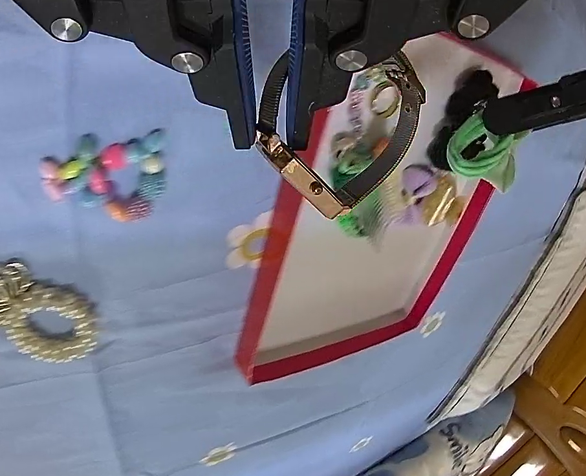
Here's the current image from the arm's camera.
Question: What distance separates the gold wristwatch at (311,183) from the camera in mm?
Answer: 129 mm

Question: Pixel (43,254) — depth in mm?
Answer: 183 mm

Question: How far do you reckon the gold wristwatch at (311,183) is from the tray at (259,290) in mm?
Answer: 154 mm

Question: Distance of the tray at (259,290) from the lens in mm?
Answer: 271 mm

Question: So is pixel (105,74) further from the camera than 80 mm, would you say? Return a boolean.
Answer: True

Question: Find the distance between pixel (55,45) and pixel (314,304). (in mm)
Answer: 272 mm

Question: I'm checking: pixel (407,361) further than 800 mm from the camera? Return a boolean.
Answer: False

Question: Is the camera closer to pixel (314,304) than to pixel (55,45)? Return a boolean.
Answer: False

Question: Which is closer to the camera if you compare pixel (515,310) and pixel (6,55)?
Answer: Pixel (6,55)

